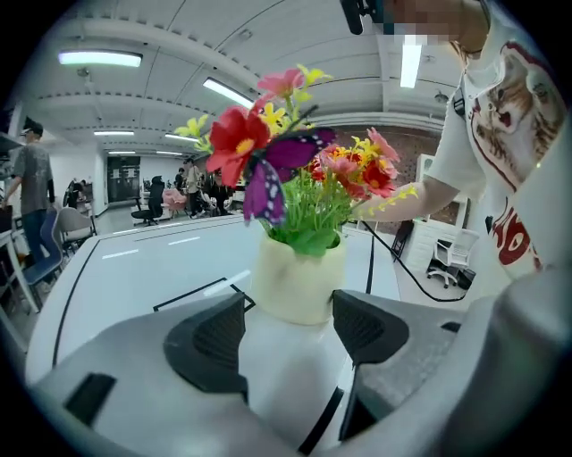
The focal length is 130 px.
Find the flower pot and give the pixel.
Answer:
(299, 273)

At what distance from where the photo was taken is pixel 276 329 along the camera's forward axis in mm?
118

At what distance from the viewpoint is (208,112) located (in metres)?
2.656

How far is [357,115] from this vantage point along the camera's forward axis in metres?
2.048

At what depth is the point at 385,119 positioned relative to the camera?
6.104 ft

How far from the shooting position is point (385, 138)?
7.020ft

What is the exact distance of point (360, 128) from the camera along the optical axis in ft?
7.716

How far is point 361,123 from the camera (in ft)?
7.389

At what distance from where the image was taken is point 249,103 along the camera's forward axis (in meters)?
1.977
